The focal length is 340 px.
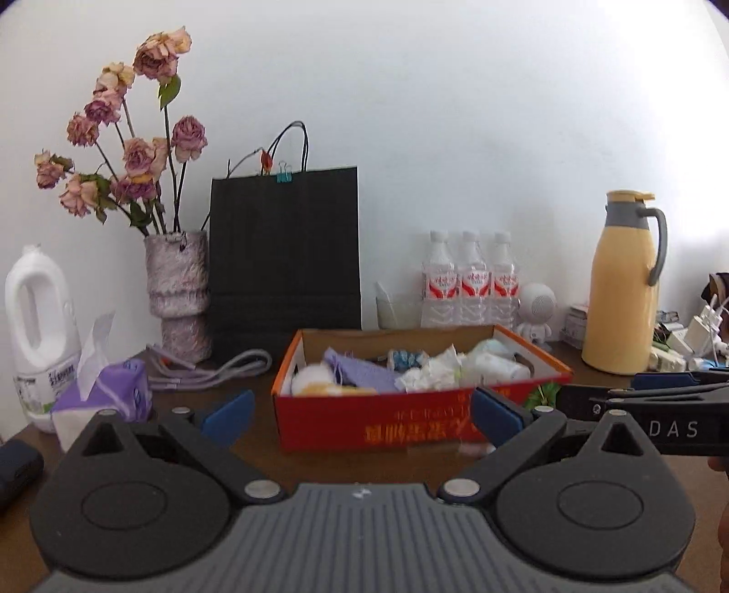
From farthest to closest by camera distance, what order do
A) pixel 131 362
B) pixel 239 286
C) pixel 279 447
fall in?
pixel 239 286, pixel 131 362, pixel 279 447

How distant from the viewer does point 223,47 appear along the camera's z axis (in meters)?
0.538

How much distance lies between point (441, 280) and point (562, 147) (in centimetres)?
42.2

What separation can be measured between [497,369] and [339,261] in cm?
28.1

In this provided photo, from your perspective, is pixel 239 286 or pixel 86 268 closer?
pixel 239 286

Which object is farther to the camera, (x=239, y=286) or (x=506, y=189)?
(x=506, y=189)

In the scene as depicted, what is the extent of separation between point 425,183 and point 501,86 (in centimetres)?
28.9

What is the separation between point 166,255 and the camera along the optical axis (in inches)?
19.88

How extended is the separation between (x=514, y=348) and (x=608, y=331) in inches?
7.45

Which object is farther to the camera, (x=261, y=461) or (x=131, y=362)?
(x=131, y=362)

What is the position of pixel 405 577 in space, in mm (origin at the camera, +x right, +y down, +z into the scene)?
(6, 39, 37)

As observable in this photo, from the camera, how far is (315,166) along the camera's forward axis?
598 millimetres

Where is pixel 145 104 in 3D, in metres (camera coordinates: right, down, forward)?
(-0.491, -0.455, 0.553)

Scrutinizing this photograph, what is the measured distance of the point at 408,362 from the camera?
49.4 centimetres

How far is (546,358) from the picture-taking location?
0.385m

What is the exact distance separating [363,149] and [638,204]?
20.07 inches

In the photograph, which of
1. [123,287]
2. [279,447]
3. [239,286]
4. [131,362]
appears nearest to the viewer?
[279,447]

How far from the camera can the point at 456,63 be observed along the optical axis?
0.555m

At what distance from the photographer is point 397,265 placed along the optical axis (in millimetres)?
637

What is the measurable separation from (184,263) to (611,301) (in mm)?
725

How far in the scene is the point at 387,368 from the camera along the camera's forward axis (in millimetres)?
481

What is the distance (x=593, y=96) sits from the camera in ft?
1.831

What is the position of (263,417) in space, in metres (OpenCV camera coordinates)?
(-0.123, 0.138, 0.395)
